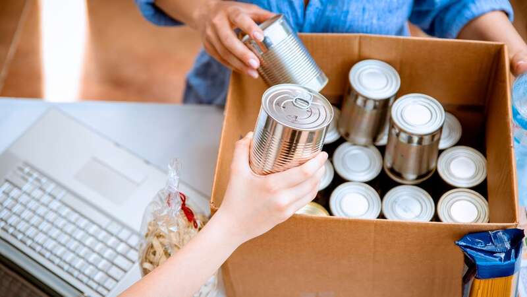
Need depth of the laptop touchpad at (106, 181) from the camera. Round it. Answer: 47 inches
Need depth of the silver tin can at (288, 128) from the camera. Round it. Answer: 32 inches
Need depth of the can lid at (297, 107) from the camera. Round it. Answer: 33 inches
